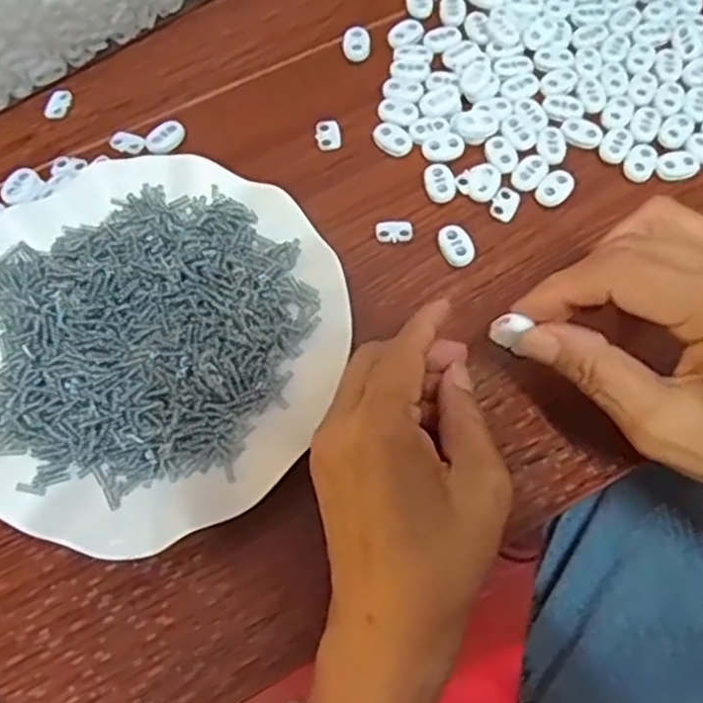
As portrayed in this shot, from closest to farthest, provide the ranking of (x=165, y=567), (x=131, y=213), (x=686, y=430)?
1. (x=686, y=430)
2. (x=165, y=567)
3. (x=131, y=213)

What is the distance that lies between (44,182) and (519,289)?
0.829ft

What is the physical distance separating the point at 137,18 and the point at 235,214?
15.7 cm

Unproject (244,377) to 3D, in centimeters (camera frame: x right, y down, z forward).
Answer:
(-4.8, 1.1, 32.2)

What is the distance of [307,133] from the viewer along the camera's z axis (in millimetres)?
394

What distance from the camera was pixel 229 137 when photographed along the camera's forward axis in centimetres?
39.4

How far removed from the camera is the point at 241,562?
30.9 centimetres

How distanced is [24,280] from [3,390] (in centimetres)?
5.4

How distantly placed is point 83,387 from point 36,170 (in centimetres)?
14.0

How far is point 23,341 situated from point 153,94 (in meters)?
0.173

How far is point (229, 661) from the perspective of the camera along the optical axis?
30.2 cm

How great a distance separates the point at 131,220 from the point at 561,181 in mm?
219

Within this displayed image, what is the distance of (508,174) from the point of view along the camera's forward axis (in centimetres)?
37.7

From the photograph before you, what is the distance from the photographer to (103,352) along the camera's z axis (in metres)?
0.328

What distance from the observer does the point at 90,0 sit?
38.5 centimetres

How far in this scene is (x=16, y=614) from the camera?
0.996 feet

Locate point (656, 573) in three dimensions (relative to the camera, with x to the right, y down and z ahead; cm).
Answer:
(17.6, 12.8, 41.5)

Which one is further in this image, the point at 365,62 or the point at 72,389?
the point at 365,62

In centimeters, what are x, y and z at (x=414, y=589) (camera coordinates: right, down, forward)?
(2.2, 8.3, 25.0)

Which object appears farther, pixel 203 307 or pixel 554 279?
pixel 203 307

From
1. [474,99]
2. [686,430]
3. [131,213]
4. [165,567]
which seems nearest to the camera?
[686,430]

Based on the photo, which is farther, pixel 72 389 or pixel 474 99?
pixel 474 99

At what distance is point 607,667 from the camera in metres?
0.409
